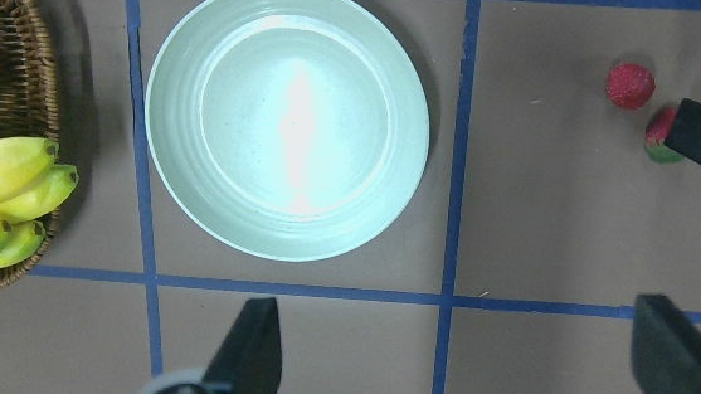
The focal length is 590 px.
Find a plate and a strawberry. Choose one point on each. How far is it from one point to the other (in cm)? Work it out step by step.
Plate: pixel (286, 110), depth ~ 41.7 cm
Strawberry: pixel (631, 83), depth ~ 38.7 cm
Gap across the image ~ 23.3 cm
Depth gap = 41.7 - 38.7 = 3.0 cm
Total distance = sqrt(gap across the image**2 + depth gap**2) = sqrt(23.3**2 + 3.0**2) = 23.5 cm
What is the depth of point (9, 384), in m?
0.503
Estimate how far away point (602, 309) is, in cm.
46.1
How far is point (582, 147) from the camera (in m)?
0.424
